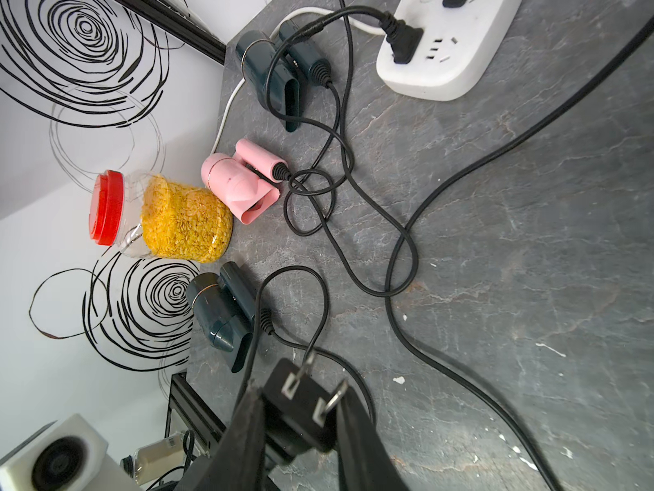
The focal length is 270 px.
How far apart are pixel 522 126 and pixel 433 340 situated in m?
0.172

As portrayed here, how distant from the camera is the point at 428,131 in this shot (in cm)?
26.9

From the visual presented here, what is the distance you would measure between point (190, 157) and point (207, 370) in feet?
1.445

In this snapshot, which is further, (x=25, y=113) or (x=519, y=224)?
(x=25, y=113)

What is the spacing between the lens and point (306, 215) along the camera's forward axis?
368 millimetres

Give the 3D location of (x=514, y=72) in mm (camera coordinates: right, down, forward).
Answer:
(145, -127, 230)

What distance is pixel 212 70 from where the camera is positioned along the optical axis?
0.642 meters

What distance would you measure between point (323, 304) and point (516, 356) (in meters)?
0.187

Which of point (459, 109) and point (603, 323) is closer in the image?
point (603, 323)

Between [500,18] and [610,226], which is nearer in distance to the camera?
[610,226]

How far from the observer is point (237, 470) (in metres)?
0.059

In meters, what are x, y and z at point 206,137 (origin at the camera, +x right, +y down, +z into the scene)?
(-0.296, -0.244, 0.638)

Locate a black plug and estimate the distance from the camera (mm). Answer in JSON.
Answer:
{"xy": [296, 419], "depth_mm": 86}

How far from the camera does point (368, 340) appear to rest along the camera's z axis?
28.9 centimetres

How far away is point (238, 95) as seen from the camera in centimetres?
53.2

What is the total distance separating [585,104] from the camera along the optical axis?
20.1 centimetres

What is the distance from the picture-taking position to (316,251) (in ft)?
1.150

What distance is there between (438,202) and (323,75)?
0.210 metres
